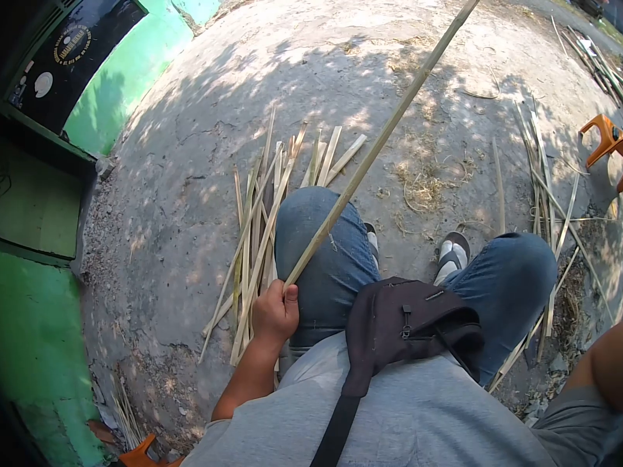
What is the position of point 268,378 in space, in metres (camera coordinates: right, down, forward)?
(-0.082, 0.252, 0.359)

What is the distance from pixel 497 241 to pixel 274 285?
0.418 m

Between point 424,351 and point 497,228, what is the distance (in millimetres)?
679

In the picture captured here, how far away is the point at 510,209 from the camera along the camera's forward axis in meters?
0.657

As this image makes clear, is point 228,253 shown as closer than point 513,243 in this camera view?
No

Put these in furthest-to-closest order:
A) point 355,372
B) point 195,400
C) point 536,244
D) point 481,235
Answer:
point 195,400
point 481,235
point 536,244
point 355,372

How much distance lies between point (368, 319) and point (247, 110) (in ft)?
3.649

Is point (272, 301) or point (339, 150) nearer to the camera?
point (272, 301)

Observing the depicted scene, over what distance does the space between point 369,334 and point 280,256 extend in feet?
0.706

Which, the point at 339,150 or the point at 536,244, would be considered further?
the point at 339,150

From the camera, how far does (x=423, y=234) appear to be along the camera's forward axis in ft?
2.395

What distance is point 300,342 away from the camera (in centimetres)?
42.0

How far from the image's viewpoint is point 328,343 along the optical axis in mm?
357

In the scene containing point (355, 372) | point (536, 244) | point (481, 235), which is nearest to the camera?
point (355, 372)

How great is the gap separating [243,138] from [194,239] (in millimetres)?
489

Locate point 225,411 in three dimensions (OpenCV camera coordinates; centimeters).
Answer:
(-15.8, 29.9, 30.5)

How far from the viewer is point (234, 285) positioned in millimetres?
807

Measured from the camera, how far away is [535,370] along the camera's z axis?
509 mm

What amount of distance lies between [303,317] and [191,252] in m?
0.682

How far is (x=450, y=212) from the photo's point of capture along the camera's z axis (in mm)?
722

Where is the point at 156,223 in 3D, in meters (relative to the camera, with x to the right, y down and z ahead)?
(-0.742, -0.049, 0.965)

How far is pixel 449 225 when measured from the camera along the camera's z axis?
712 millimetres

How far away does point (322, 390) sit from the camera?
0.761ft
